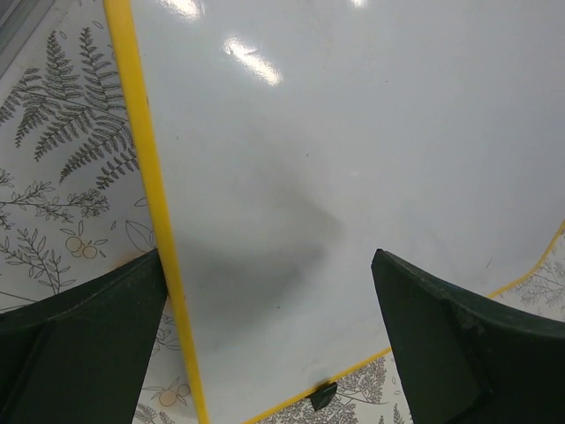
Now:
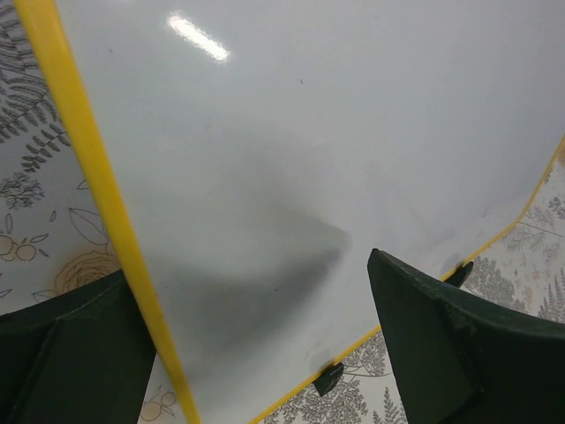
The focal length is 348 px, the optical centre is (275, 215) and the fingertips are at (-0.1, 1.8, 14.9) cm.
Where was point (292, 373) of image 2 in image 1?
[290, 383]
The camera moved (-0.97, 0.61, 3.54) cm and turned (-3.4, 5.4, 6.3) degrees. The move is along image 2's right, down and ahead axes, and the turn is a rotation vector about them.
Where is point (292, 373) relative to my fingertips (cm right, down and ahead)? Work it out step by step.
Match in image 1: (290, 383)
Lens distortion: small
Without the rotation = (290, 383) rotated by (3.4, -5.4, -6.3) degrees = (274, 357)
Shift in x = 274 - 292 = -18 px
Pixels from centre = 274 - 275 = -1 px
Depth = (focal length · move right - pixels from centre · move ahead) / shift = (348 · (-0.97) - (-1) · 3.54) / (-18) = (-337.56 - (-3.54)) / (-18) = -334.02 / (-18) = 18.6 cm
Right of the camera = (x - centre x) · depth / focal length = (292 - 275) · 18.6 / 348 = 0.9 cm
Down from the camera = (y - centre y) · depth / focal length = (373 - 215) · 18.6 / 348 = 8.4 cm
From the fingertips = (right, down, depth) - fingertips = (0.9, 8.4, 18.6) - (-0.1, 1.8, 14.9) = (1.0, 6.6, 3.7) cm
Would closing now pinch that exact spot? no
